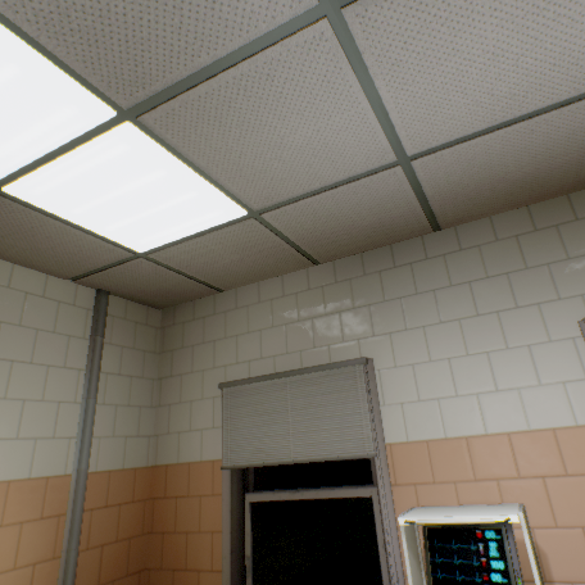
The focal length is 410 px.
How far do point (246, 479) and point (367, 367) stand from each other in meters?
1.41

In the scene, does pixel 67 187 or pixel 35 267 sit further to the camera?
pixel 35 267

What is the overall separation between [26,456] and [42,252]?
1.38 m

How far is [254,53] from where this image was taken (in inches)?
61.8

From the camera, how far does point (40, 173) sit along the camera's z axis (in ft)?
7.12

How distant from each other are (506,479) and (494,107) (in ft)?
6.88

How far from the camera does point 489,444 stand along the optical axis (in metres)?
2.53

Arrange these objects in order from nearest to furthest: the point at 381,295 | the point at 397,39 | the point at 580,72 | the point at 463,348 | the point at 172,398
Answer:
the point at 397,39
the point at 580,72
the point at 463,348
the point at 381,295
the point at 172,398

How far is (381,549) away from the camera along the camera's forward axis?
109 inches

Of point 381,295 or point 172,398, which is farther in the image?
point 172,398

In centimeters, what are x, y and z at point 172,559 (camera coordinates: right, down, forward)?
(-93, 209, 341)

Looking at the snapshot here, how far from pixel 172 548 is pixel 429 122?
3613 millimetres

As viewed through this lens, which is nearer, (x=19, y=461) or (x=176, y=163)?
(x=176, y=163)

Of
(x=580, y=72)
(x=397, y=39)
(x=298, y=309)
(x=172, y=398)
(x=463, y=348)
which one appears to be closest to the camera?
(x=397, y=39)

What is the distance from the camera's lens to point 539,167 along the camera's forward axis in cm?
234

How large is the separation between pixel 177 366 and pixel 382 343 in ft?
6.55

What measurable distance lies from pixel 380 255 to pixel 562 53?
71.9 inches

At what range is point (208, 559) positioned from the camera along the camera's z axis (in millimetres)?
3258

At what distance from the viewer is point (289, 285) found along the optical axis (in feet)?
11.8

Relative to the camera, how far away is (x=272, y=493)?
10.7ft

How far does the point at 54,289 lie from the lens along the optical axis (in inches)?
131

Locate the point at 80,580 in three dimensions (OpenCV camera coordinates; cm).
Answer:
(-146, 199, 306)

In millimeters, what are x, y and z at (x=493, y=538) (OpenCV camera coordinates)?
(942, 1139, 1930)
